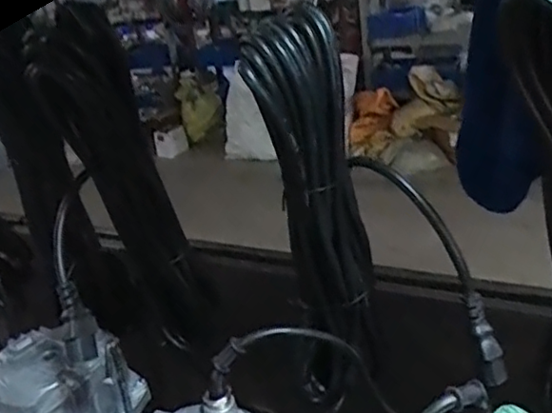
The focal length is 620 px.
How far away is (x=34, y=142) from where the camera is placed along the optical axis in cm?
64.5

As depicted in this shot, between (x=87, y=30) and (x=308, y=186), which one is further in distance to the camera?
(x=87, y=30)

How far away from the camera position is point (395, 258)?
1610 mm

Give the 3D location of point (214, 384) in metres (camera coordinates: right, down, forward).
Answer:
(-0.046, 0.134, 0.465)

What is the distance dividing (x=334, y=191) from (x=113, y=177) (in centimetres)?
22.0

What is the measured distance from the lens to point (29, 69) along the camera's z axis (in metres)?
0.498

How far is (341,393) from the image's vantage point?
557 millimetres

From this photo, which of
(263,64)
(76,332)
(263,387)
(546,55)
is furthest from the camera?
(263,387)

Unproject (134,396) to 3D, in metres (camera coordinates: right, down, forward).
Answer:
(-0.138, 0.186, 0.607)

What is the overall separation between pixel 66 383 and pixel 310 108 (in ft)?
1.092

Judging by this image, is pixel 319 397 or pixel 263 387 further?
pixel 263 387

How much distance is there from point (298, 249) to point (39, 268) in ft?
1.573

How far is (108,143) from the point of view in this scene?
1.794 feet

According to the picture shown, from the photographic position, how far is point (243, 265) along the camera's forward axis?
1.262 m

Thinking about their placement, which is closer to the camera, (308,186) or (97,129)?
(308,186)

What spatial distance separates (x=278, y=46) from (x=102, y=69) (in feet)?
0.721

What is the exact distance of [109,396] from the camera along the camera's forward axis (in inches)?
22.32

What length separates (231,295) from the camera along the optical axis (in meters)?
1.263

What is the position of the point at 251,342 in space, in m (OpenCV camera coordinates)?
(-0.018, 0.101, 0.461)

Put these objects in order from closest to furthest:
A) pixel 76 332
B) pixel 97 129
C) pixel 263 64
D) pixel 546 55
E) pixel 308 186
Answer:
pixel 546 55 → pixel 263 64 → pixel 308 186 → pixel 76 332 → pixel 97 129

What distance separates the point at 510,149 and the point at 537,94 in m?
0.067

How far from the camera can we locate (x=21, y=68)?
0.497 meters

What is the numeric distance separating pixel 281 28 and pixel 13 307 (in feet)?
2.225
